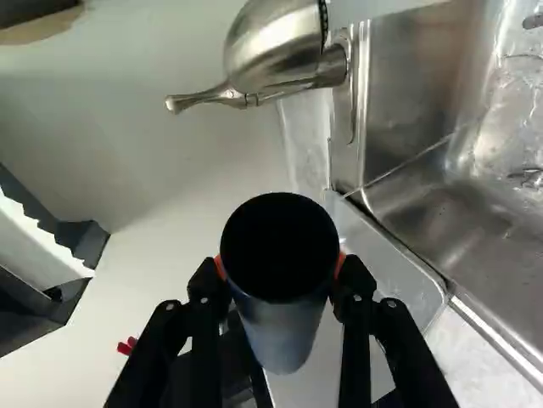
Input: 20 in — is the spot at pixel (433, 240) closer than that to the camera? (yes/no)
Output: yes
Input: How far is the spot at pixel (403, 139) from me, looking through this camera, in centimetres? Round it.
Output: The depth is 37 cm.
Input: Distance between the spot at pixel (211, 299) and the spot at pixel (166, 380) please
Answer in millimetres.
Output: Looks like 43 mm.
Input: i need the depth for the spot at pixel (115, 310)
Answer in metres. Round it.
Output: The spot at pixel (115, 310) sits about 0.54 m away.
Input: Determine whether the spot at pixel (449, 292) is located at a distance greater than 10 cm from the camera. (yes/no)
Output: yes
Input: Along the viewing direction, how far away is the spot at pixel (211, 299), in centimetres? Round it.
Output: The depth is 12 cm.
